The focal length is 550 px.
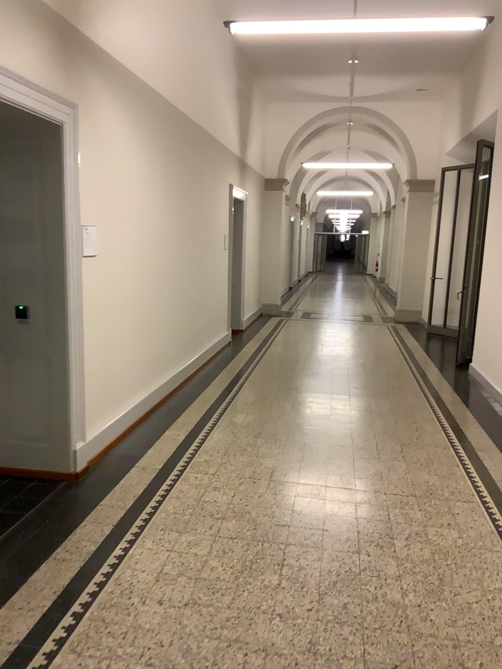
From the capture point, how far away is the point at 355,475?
402 cm

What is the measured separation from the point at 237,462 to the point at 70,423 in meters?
1.25

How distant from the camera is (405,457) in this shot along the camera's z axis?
14.3 ft

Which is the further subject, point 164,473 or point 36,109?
point 164,473

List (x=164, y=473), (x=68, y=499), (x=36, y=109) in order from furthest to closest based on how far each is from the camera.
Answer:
(x=164, y=473), (x=68, y=499), (x=36, y=109)

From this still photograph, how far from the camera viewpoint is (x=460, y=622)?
251 centimetres

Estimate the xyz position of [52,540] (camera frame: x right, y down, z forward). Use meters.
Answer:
(-1.07, 1.16, 3.02)

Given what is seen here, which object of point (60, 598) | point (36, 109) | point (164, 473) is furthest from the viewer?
point (164, 473)

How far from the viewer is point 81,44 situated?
3.67m

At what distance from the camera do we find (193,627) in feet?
7.90

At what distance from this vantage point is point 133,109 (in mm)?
4648

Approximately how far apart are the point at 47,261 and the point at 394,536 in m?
2.75

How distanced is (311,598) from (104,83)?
366 cm

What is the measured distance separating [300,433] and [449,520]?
1.63 metres

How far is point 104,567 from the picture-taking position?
111 inches

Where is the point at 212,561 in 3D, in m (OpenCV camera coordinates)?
(-0.20, 1.22, 2.88)

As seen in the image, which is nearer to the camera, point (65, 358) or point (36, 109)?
point (36, 109)

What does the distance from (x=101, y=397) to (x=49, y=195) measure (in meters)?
1.59

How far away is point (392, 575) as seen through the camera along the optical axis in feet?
9.30

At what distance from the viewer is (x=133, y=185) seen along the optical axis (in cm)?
464

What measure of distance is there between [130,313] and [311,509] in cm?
224

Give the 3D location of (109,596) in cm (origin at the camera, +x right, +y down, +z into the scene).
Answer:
(-65, 125, 259)

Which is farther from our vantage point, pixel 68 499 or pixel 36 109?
pixel 68 499
